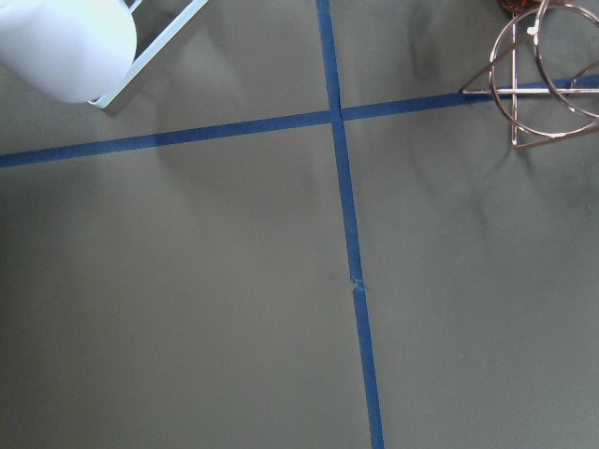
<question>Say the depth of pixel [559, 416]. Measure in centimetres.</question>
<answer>34.7 centimetres</answer>
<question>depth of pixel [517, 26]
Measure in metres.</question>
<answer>0.331 metres</answer>
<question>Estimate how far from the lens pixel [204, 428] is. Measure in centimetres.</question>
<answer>35.3 centimetres</answer>
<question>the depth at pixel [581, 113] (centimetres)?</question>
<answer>22.6 centimetres</answer>
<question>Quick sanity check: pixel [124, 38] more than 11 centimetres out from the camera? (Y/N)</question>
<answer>Y</answer>
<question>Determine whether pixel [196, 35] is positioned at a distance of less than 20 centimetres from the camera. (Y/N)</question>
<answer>N</answer>
